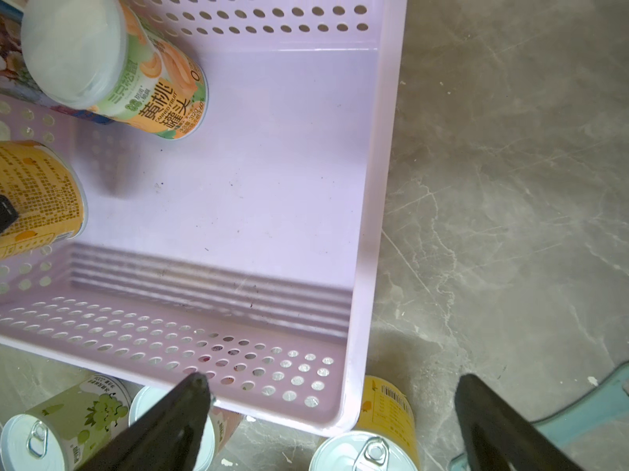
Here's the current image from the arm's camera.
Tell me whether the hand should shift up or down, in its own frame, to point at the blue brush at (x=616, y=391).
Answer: Down.
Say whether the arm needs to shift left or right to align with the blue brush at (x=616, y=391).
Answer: Right.
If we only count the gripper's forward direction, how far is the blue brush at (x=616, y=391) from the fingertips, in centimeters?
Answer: About 6.4 cm.
